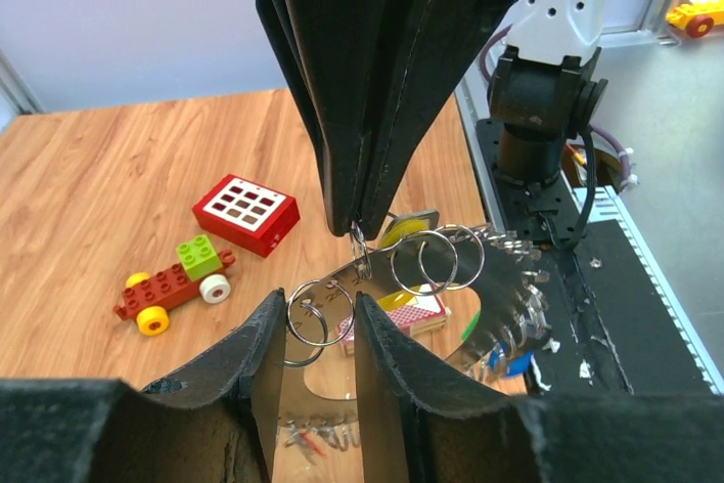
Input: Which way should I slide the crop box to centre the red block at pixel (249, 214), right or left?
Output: left
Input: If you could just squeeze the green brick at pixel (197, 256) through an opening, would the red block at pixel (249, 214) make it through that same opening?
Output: no
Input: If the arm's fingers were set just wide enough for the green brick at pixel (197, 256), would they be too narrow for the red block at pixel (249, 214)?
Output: yes
